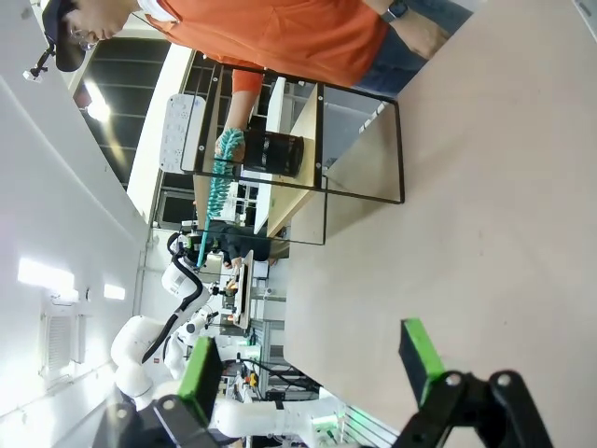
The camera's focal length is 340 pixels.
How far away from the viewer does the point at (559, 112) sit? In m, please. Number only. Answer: 0.248
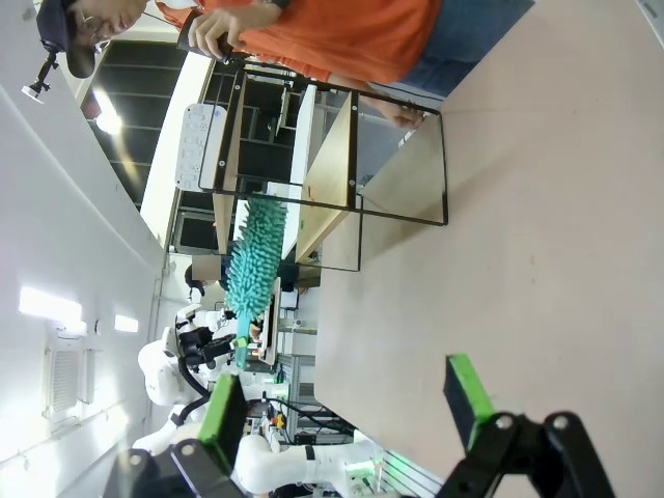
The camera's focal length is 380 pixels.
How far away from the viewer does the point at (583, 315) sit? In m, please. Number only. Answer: 0.283
